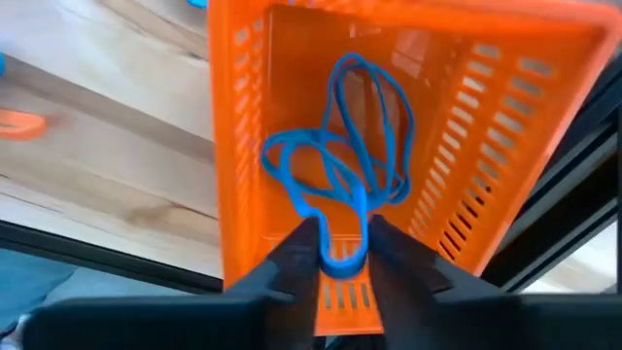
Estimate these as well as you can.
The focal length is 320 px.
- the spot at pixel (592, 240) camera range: 20.7 centimeters.
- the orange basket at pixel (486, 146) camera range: 13.3 centimeters.
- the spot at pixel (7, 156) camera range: 14.9 centimeters.
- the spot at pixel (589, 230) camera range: 19.1 centimeters.
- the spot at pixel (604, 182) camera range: 17.2 centimeters.
